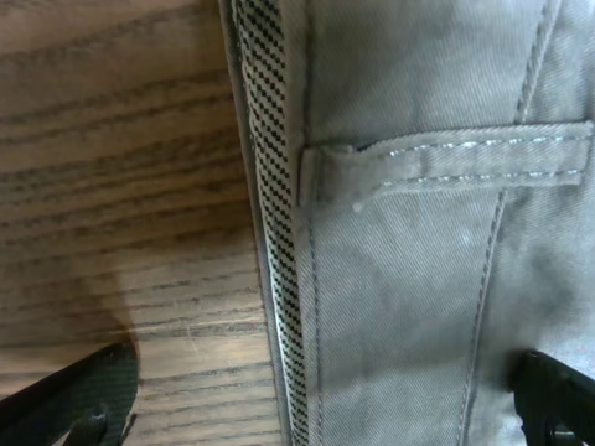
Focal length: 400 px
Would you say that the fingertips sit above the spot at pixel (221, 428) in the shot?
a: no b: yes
b
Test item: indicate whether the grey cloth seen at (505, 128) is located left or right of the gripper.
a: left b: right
b
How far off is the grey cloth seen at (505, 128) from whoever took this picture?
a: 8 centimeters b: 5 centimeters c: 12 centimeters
a
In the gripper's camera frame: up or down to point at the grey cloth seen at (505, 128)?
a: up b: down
a
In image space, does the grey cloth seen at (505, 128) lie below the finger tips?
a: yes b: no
b
